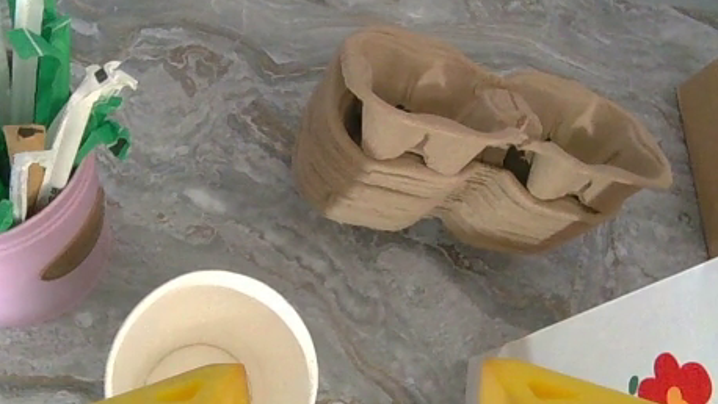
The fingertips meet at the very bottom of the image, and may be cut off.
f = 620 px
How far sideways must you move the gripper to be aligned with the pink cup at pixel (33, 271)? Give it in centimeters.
16.5 centimeters left
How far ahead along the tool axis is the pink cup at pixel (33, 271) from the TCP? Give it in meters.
0.185 meters
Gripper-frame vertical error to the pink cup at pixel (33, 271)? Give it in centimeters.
11.1 centimeters down
